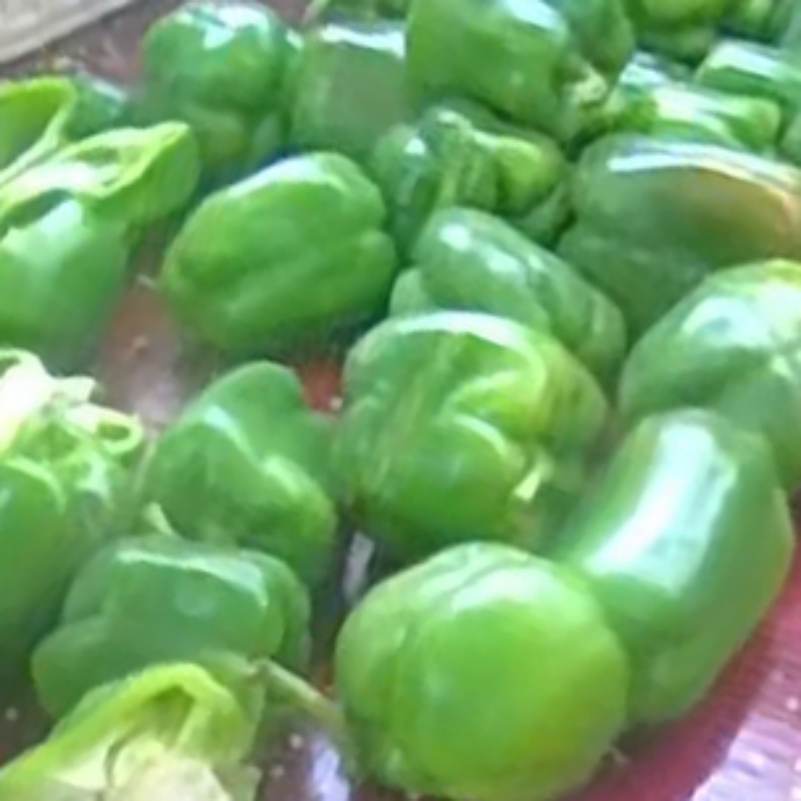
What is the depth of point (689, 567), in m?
0.623
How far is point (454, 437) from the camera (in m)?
0.650
